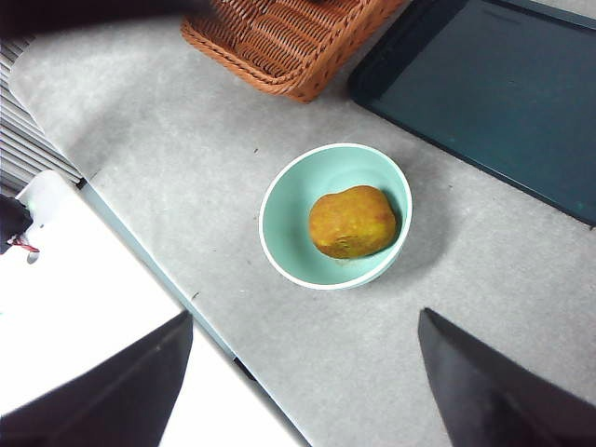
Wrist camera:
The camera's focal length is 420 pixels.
What's the distance to the flat dark tray near (485, 92) from the camera position? No need to be exact. approximately 0.37 metres
What's the distance to the point at (161, 247) from the camera position? No need to be exact. approximately 0.43 metres
What's the distance to the mint-teal bowl near (278, 223) from the camera position? No need to be exact. approximately 0.34 metres
What's the distance to the yellowish fruit near (351, 222) from the camera position? No need to be exact. approximately 0.31 metres
